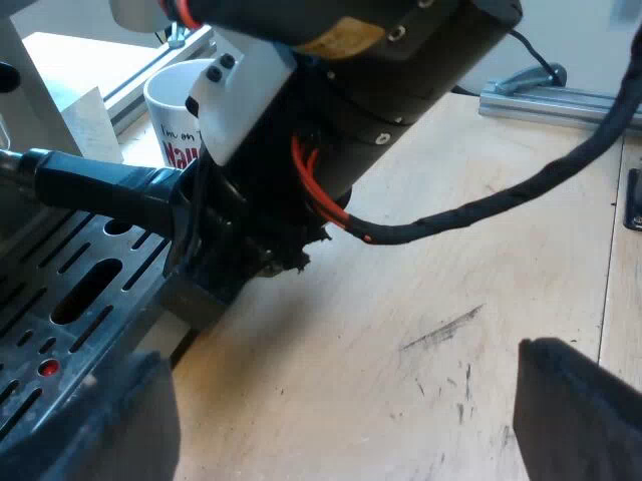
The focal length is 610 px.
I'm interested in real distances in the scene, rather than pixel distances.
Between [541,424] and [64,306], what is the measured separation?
1.050ft

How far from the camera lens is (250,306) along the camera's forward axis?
0.429 meters

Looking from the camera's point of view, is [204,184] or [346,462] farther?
[346,462]

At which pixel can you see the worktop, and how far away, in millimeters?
(451, 301), 425 millimeters

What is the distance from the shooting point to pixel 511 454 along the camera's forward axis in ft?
1.115

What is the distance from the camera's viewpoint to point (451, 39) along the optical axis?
7.11 inches

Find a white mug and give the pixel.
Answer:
(176,100)

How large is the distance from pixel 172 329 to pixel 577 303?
0.269 m

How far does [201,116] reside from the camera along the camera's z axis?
224mm

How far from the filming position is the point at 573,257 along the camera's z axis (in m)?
0.452

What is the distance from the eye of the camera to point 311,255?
0.465 metres

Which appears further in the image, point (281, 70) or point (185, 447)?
point (185, 447)

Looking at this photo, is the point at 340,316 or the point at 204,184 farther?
the point at 340,316

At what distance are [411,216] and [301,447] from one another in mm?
219

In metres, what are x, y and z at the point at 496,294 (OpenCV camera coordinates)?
(0.117, 0.027, 0.428)

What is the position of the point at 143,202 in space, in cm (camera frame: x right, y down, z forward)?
(-8.0, -2.3, 26.3)

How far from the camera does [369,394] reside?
1.218 feet

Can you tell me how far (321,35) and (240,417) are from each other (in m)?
0.258

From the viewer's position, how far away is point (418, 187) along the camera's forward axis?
0.520 m
